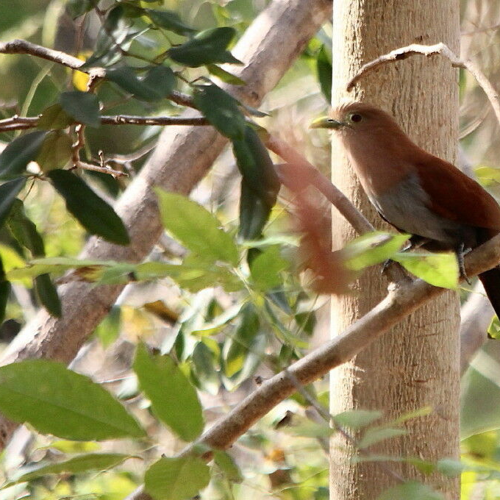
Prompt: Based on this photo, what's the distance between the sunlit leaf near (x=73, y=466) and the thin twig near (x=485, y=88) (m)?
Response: 0.459

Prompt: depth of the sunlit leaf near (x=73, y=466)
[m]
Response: 0.773

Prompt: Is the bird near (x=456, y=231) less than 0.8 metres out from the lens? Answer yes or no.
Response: No.

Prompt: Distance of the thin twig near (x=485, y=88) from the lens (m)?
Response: 0.958

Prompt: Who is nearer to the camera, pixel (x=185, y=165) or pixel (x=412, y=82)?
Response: pixel (x=412, y=82)

